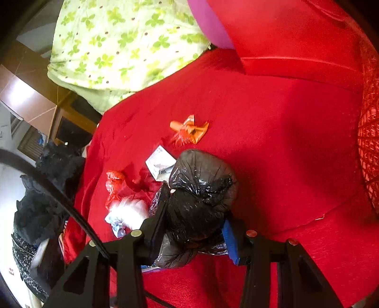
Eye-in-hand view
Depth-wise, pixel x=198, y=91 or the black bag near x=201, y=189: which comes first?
The black bag near x=201, y=189
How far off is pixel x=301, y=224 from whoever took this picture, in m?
~0.105 meters
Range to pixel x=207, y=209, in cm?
~9.0 centimeters
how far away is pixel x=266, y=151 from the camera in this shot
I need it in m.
~0.161 meters
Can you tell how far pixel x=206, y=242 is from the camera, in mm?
~99 millimeters
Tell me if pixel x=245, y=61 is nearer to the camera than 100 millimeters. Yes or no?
No
